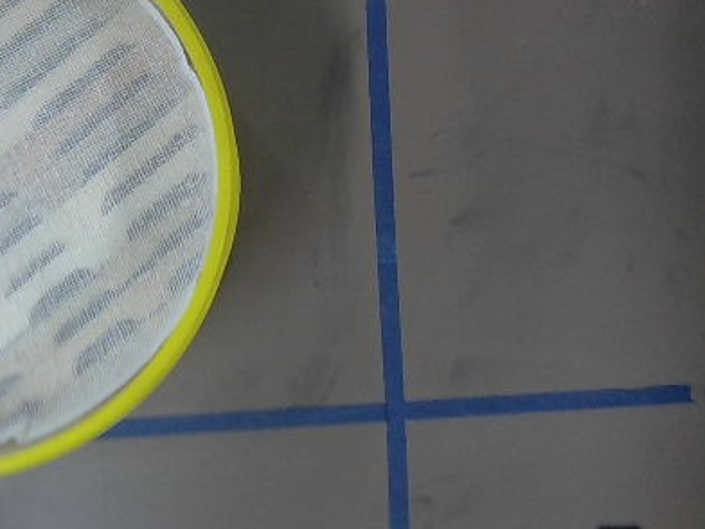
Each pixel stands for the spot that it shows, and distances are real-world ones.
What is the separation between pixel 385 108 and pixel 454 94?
3.5 cm

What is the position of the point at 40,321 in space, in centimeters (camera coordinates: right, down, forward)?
(-12.2, 2.2, 31.9)

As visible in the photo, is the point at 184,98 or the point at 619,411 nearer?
the point at 184,98

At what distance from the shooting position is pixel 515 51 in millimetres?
428

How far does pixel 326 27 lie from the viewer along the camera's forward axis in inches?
16.30

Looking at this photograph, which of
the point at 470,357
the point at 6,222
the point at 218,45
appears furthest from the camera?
the point at 470,357

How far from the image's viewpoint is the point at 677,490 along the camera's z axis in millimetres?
454

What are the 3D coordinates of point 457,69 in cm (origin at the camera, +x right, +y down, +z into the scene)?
(5.2, -9.8, 42.4)

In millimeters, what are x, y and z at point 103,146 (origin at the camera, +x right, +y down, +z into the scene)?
(-97, -46, 317)

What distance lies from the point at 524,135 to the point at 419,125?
0.175 ft

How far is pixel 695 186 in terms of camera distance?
445mm

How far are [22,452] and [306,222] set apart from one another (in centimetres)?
18.2

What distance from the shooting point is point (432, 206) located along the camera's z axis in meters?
0.427

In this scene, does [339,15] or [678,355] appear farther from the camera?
[678,355]

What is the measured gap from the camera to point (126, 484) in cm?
41.4

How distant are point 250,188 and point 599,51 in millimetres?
190

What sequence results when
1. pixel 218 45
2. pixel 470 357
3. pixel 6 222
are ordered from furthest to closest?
pixel 470 357, pixel 218 45, pixel 6 222

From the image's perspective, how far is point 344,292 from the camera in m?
0.423

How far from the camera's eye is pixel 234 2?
16.02 inches

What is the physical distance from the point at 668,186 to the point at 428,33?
0.145m

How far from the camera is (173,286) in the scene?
0.322 metres

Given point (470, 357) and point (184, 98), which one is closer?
point (184, 98)

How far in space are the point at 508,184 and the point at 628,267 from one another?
0.076m
